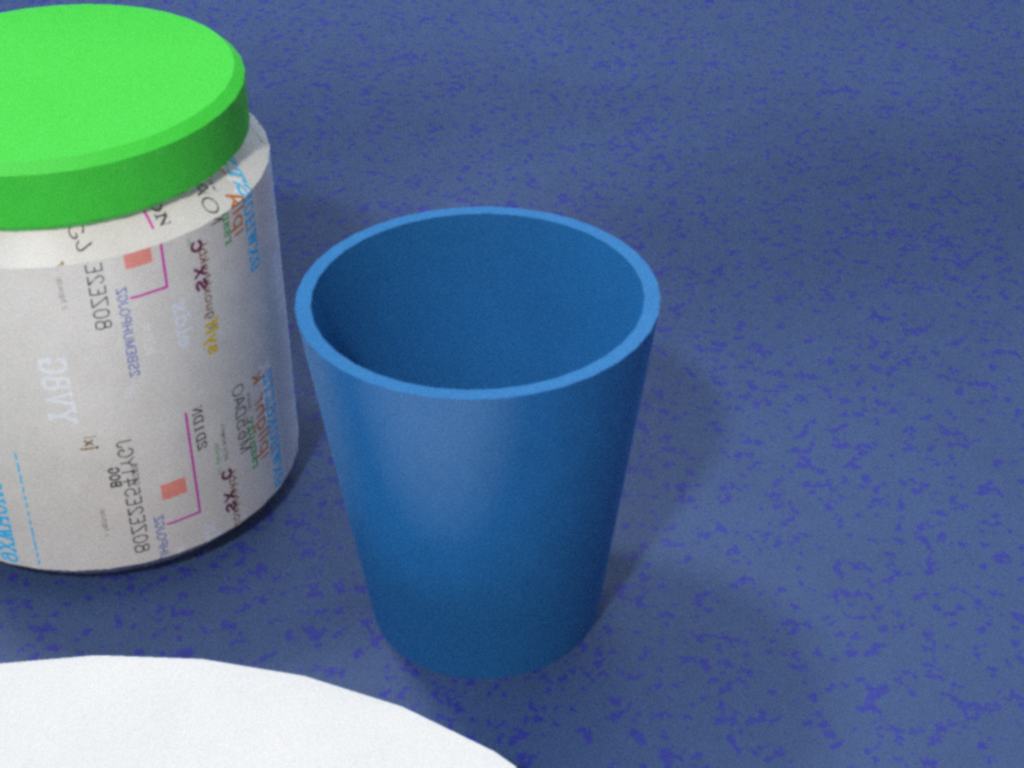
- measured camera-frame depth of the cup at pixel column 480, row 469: 31.5 centimeters
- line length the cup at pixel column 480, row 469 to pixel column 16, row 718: 10.0 centimeters
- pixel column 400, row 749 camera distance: 31.7 centimeters
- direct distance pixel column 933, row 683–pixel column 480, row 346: 11.7 centimeters
